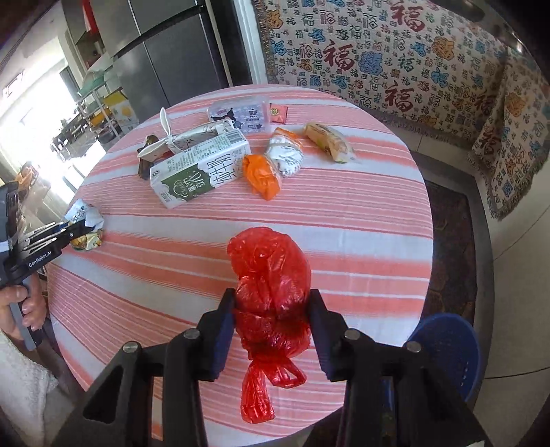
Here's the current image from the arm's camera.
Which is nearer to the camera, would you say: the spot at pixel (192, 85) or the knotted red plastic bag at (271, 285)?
The knotted red plastic bag at (271, 285).
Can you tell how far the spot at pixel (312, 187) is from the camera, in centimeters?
About 23.3 centimeters.
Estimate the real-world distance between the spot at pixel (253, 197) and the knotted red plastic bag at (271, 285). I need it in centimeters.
About 15.5 centimeters.
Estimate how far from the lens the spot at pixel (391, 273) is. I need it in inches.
About 6.7 inches.
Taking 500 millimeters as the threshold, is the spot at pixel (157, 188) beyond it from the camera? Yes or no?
No.
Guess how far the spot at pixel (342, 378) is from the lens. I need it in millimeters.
About 56 millimeters.
